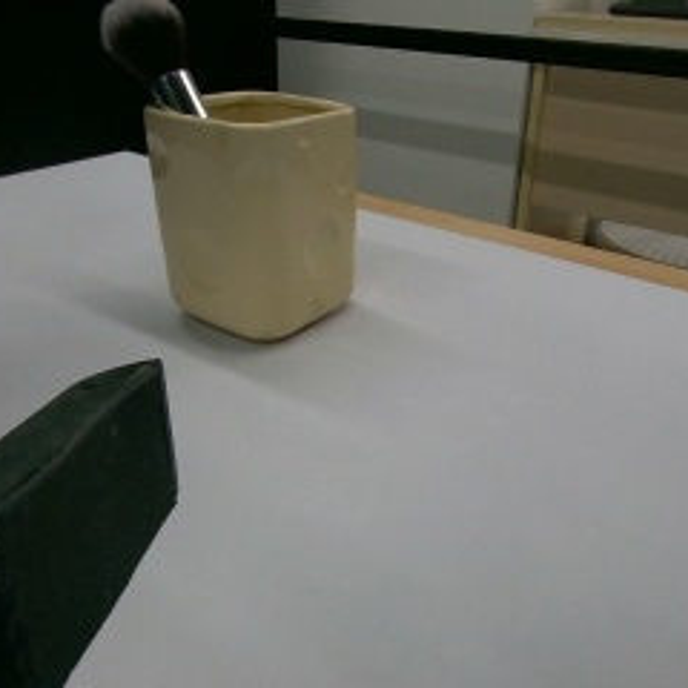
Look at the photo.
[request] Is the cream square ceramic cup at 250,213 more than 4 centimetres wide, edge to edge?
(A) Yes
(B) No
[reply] (A)
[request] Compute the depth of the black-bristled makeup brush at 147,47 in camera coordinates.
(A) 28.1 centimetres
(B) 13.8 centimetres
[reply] (A)
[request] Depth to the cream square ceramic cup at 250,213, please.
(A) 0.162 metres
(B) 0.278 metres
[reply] (B)
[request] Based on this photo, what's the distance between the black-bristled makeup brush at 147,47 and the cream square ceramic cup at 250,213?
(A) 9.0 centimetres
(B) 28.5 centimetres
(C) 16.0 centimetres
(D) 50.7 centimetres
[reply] (A)
